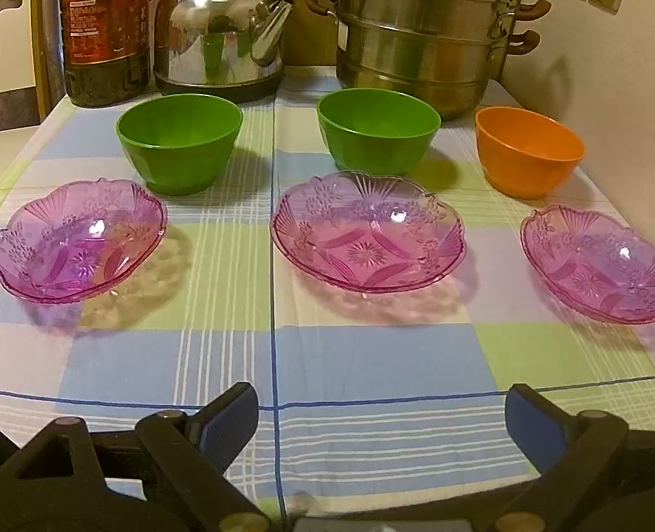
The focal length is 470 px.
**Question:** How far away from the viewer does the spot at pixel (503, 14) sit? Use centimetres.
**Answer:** Approx. 60.4 centimetres.

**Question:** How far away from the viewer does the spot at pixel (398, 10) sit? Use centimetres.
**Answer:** Approx. 60.4 centimetres.

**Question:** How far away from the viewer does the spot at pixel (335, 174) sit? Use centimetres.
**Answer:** Approx. 50.9 centimetres.

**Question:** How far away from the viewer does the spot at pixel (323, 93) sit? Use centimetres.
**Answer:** Approx. 78.4 centimetres.

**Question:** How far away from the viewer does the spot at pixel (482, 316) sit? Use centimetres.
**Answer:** Approx. 41.6 centimetres.

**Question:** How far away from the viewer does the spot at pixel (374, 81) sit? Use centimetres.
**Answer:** Approx. 69.1 centimetres.

